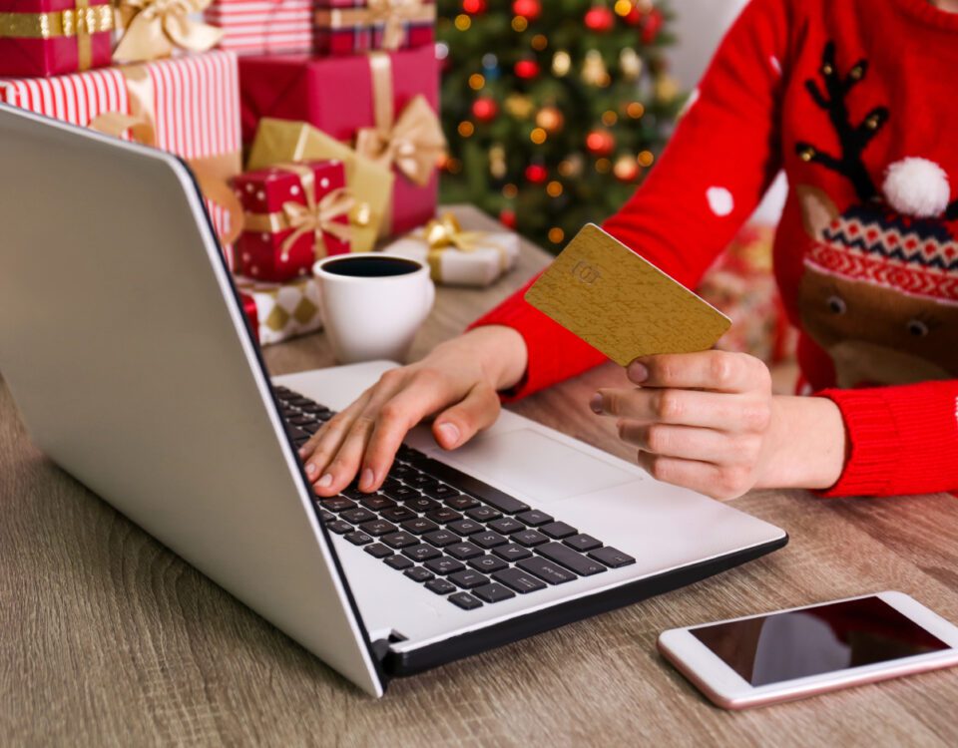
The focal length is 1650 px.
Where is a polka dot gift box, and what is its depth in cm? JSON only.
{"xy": [291, 218], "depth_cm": 124.0}
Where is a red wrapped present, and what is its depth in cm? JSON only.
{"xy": [361, 115], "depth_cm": 141.3}
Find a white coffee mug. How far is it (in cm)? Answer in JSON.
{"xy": [373, 304], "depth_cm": 112.1}
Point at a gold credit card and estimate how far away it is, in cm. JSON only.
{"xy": [623, 301], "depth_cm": 86.0}
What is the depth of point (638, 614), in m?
0.844
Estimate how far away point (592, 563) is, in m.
0.845
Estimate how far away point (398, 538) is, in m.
0.861
